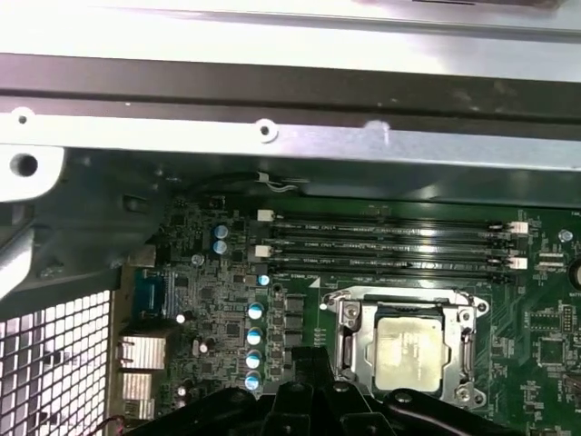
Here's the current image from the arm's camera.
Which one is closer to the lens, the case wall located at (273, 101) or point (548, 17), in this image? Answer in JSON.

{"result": "case wall located at (273, 101)"}

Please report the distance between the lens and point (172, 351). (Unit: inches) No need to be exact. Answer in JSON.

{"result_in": 8}

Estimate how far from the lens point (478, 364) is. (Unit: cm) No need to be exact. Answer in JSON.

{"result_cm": 22}

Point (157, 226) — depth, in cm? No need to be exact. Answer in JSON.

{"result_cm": 17}

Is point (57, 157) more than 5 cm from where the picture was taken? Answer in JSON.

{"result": true}

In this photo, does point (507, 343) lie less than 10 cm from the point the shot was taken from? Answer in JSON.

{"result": false}

